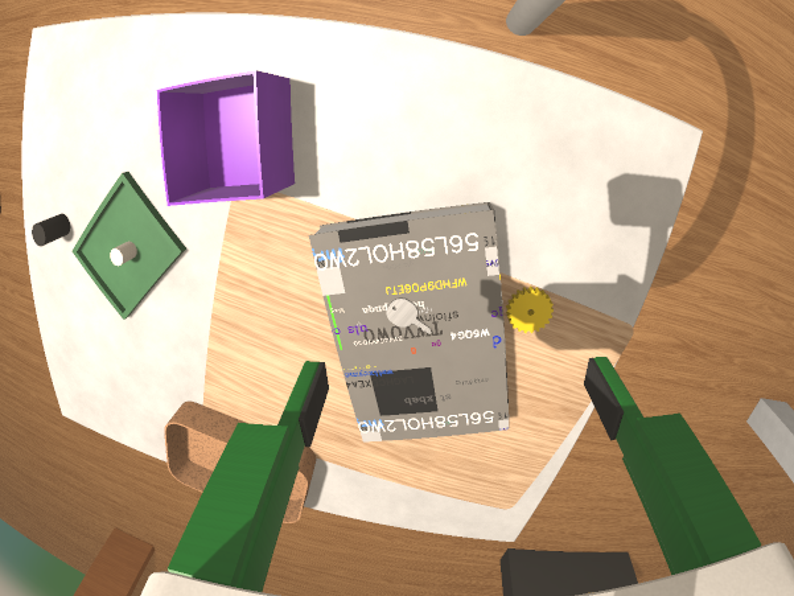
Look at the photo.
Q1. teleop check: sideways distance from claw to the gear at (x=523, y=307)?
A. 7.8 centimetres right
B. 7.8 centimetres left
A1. A. 7.8 centimetres right

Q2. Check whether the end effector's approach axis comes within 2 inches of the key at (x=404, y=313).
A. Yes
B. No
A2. B. No

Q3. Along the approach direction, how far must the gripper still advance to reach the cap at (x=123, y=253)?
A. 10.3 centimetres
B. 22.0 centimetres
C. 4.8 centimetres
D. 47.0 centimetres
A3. B. 22.0 centimetres

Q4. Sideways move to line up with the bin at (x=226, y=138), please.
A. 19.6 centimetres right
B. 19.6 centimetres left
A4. B. 19.6 centimetres left

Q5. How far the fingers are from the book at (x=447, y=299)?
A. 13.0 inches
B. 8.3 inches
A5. B. 8.3 inches

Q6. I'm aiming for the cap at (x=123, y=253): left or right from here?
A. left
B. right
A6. A. left

